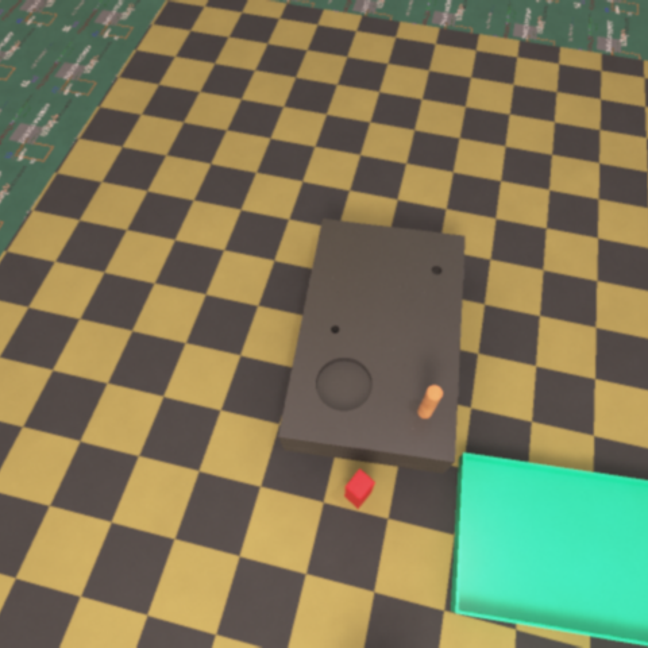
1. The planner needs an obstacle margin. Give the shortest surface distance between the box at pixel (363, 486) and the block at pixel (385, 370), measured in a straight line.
Approximately 1.5 cm.
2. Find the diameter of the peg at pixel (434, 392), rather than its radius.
Approximately 1.0 cm.
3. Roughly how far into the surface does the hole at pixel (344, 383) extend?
Approximately 0.8 cm.
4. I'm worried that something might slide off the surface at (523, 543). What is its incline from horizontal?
Approximately 0°.
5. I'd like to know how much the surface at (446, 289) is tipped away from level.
Approximately 0°.
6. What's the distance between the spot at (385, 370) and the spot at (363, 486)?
Approximately 8.6 cm.
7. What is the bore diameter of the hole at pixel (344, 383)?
Approximately 4.1 cm.
